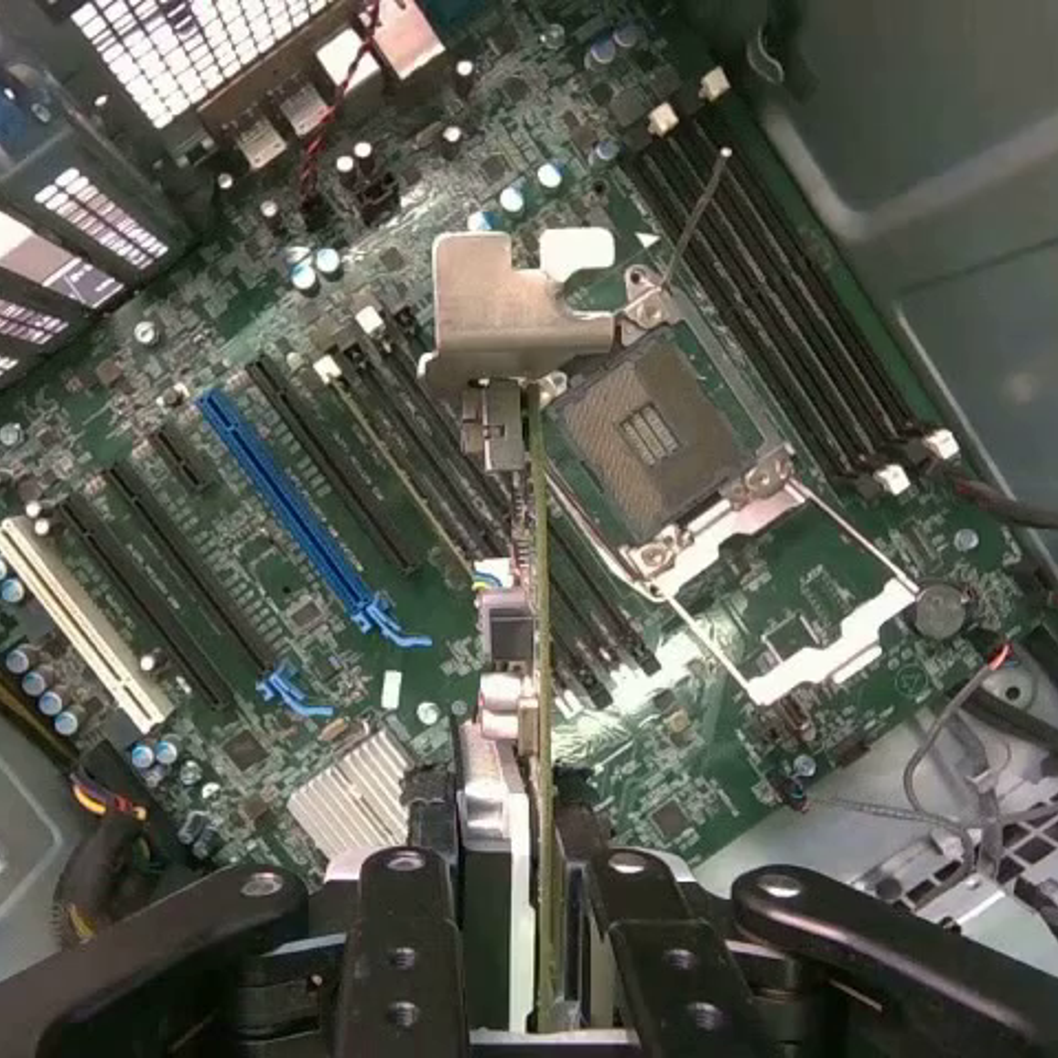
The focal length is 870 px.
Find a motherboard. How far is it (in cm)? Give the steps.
Location: (225, 519)
Edges: (136, 765), (829, 246)
Size in pixels = sqrt((829 - 136)**2 + (765 - 246)**2) = 866 px
Physical size ~ 30.3 cm
Distance = focal length * physical size / size in pixels = 870 * 30.3 / 866 = 30.4 cm
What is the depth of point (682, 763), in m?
0.318
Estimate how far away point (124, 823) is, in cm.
25.7
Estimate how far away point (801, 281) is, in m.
0.301
